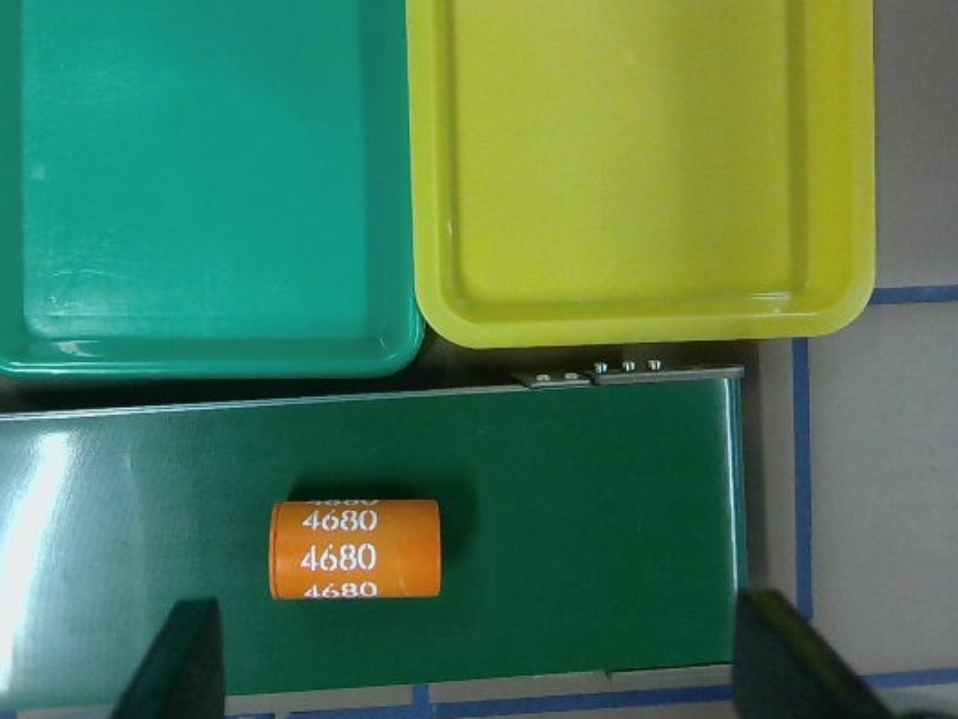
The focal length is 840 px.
For the fingertips to be even with the green tray near x=191, y=115, the arm must advance 34.3cm.
The gripper's remaining advance to be level with the cylinder near x=335, y=549 is 24.4cm.
Depth aside, aligning with the green tray near x=191, y=115 needs a move of 14.1cm to the left and 14.1cm up.
Aligning the claw with the yellow tray near x=641, y=47 in the gripper's frame takes 12.6cm to the right and 18.3cm up.
